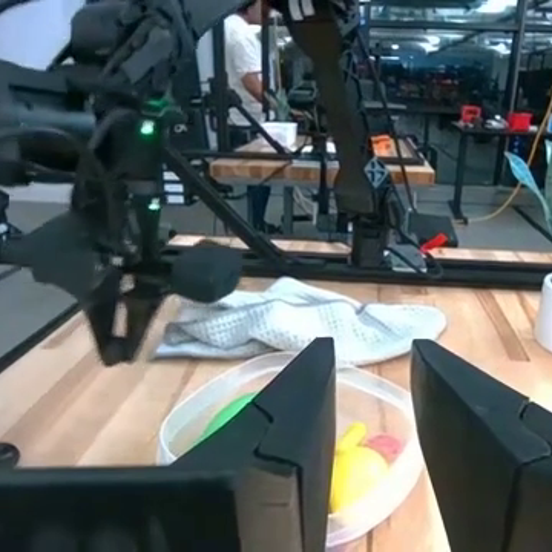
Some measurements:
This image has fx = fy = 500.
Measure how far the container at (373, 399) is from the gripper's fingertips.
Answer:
Distance is 31.6 cm.
